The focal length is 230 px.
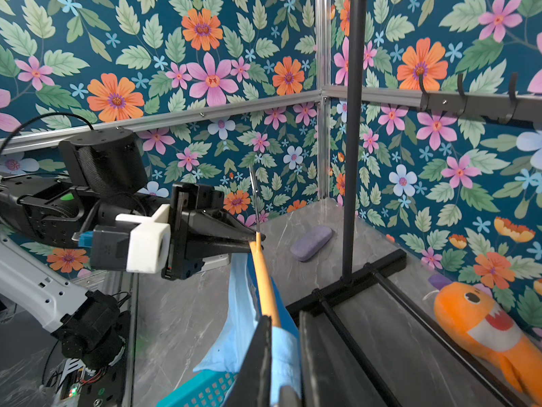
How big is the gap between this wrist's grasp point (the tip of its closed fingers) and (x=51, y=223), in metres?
0.322

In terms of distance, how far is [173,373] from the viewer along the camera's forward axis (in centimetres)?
47.3

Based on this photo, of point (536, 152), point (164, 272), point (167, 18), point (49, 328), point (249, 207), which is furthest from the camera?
point (249, 207)

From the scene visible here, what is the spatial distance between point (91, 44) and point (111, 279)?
22.91 inches

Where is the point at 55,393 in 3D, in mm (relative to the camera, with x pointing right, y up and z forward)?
(-415, -339, 465)

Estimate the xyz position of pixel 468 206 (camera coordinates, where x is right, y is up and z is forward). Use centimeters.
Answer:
(43.5, -0.6, 48.5)

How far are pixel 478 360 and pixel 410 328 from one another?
11.3cm

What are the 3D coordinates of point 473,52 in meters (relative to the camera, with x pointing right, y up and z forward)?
(0.365, 0.254, 0.391)

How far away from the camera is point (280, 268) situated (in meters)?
0.677

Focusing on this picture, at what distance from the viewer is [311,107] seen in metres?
0.832

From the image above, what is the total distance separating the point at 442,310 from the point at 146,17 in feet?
2.864

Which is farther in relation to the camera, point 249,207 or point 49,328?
point 249,207

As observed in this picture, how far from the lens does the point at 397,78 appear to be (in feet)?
1.782

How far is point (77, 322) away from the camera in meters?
0.426

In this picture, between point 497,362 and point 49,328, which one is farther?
point 49,328

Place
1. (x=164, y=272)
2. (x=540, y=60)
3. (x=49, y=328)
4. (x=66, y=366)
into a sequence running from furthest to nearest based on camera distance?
(x=66, y=366)
(x=49, y=328)
(x=540, y=60)
(x=164, y=272)

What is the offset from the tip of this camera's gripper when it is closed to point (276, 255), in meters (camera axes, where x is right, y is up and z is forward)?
(0.018, -0.105, 0.628)

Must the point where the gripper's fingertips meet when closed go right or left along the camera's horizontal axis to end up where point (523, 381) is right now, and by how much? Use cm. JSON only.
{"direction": "right", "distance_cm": 38.7}

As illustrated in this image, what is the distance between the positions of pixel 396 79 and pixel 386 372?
0.602m

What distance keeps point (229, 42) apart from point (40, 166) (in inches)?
21.96

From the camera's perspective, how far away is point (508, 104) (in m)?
0.357

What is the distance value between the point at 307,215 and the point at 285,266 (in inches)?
10.80

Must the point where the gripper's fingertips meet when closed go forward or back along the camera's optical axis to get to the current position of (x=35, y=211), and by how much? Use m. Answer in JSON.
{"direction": "forward", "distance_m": 0.185}

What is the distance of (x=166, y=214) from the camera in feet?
0.795

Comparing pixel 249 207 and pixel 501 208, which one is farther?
pixel 249 207

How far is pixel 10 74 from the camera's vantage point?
490 millimetres

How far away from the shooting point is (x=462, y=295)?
416 mm
